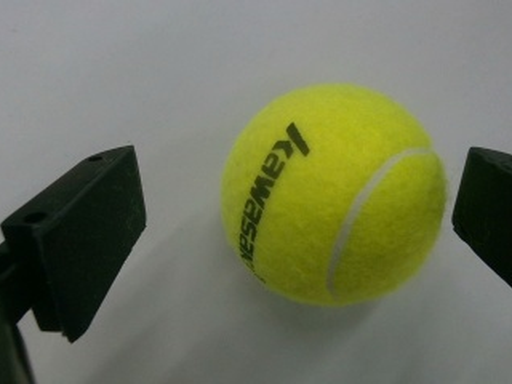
Operator: will need to grip the tennis ball located at (332, 196), how wide is it
(1) 102mm (2) 58mm (3) 181mm
Robot: 2
